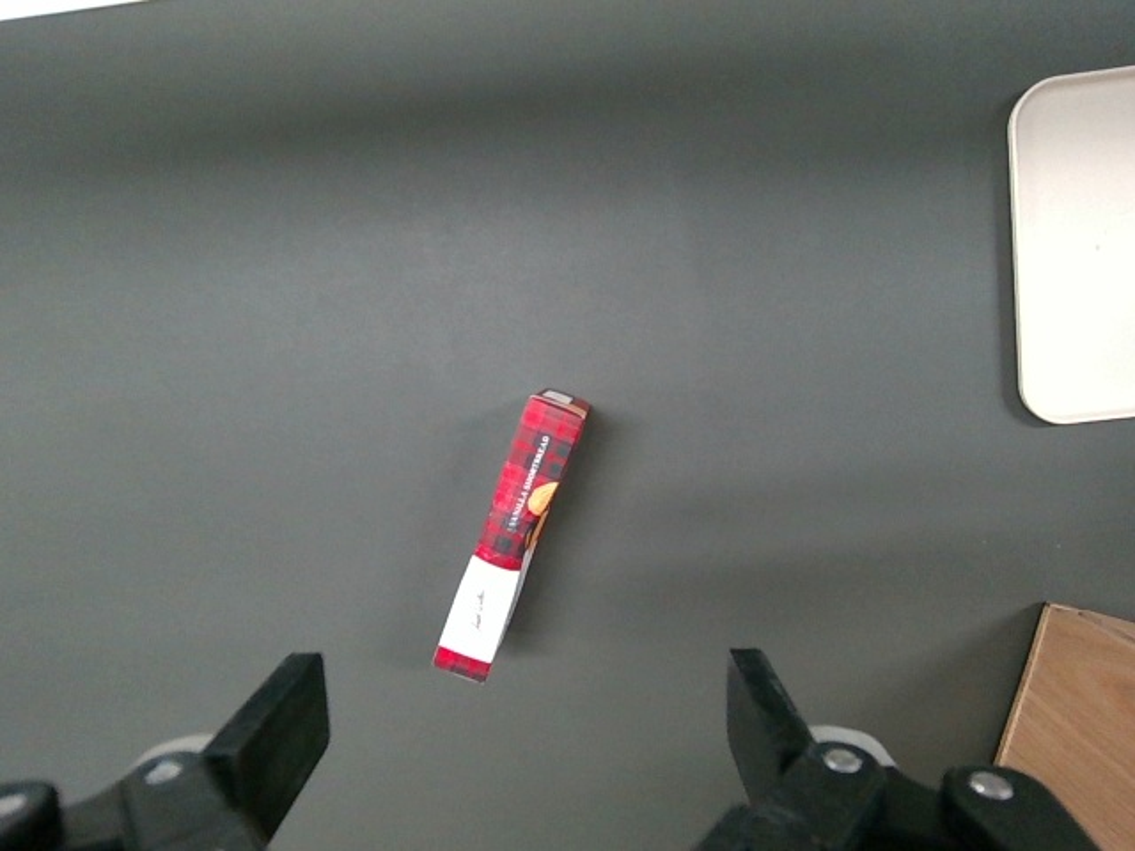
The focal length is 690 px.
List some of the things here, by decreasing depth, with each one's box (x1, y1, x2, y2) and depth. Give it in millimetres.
- white tray: [1009, 67, 1135, 424]; 523 mm
- wooden block: [997, 605, 1135, 851]; 513 mm
- red plaid box: [434, 390, 591, 683]; 481 mm

